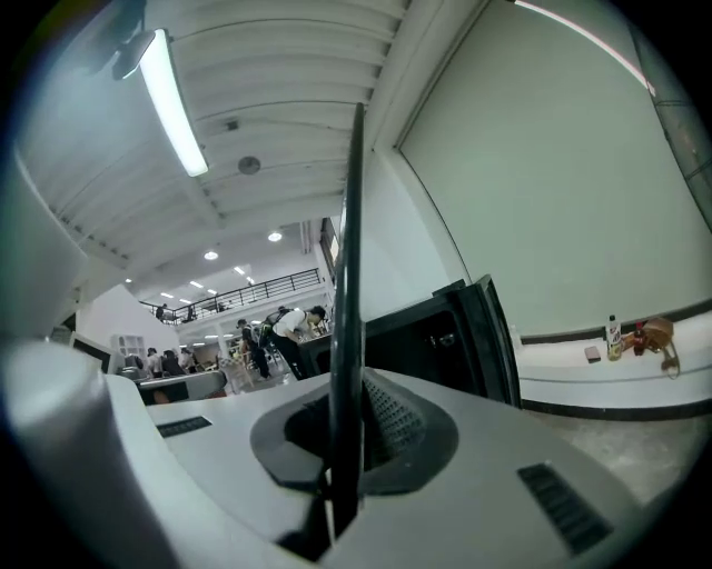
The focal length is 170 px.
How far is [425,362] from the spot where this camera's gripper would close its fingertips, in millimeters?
356

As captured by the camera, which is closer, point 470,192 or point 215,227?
point 470,192

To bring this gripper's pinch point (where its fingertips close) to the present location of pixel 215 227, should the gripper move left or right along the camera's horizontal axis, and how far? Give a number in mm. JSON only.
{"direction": "left", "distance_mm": 2104}

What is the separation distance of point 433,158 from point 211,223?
2894mm

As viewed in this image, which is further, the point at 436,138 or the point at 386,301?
the point at 386,301

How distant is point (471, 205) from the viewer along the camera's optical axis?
1153 mm

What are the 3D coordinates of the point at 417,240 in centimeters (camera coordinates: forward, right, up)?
(157.7, 58.6, 43.9)

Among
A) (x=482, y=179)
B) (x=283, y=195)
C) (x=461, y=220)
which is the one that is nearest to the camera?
(x=482, y=179)

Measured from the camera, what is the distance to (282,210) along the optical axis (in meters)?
2.41

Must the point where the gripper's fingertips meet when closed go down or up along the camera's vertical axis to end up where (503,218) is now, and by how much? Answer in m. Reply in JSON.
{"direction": "up", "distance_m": 0.536}

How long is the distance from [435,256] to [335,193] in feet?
7.09

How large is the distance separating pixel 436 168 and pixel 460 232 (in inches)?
26.06

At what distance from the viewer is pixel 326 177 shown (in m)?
2.29

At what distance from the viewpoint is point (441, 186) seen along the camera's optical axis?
4.449 ft

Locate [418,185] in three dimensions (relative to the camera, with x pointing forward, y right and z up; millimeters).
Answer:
(1550, 633, 1047)

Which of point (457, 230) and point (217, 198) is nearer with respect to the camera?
point (457, 230)

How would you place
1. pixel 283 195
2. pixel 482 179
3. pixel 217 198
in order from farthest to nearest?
pixel 283 195 > pixel 217 198 > pixel 482 179

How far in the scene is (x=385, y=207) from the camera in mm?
1921

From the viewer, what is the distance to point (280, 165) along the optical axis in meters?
1.77

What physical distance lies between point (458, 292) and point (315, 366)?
360 mm

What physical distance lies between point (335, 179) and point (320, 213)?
60.6 centimetres

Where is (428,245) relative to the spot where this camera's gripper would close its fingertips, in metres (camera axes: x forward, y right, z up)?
(1.351, 0.656, 0.422)

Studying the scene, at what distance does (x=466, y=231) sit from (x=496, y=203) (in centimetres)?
35.2

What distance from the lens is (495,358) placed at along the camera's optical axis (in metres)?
0.27

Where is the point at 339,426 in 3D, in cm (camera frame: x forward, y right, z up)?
(7.0, -0.9, -7.1)

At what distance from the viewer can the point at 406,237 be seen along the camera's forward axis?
1.72 meters

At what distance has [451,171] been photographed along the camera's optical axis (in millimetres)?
1203
